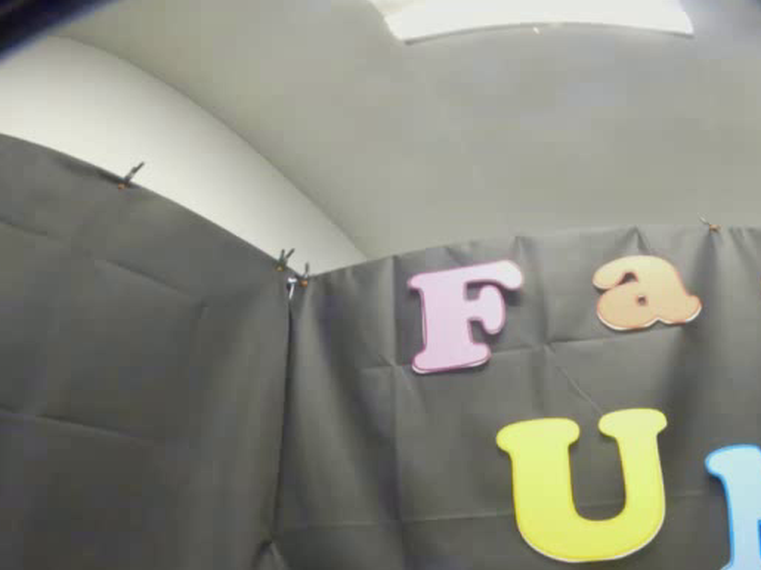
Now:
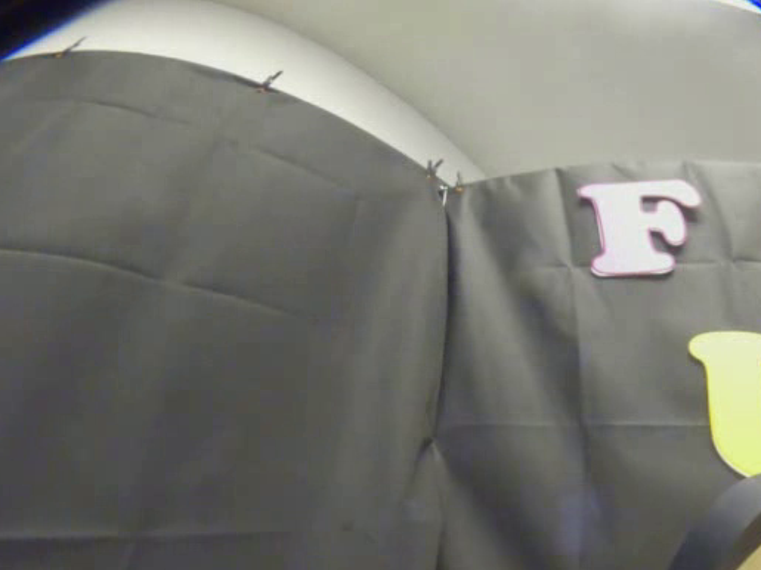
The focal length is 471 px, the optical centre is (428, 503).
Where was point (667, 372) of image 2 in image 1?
[477, 465]
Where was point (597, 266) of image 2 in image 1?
[418, 363]
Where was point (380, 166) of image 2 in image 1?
[228, 265]
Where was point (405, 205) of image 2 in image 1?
[249, 308]
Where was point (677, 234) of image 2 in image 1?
[495, 320]
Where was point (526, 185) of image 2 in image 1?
[364, 277]
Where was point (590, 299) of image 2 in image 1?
[409, 397]
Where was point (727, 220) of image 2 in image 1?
[548, 299]
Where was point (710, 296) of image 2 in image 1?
[522, 383]
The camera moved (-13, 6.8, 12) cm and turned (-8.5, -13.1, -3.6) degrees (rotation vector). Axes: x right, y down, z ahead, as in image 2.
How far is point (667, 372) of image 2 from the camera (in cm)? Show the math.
Match in image 1: (477, 465)
Lens distortion: too large to triangulate
Depth by eye ~ 79.3 cm
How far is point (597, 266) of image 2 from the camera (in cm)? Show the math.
Match in image 1: (418, 363)
Lens distortion: too large to triangulate
Depth by eye ~ 87.6 cm
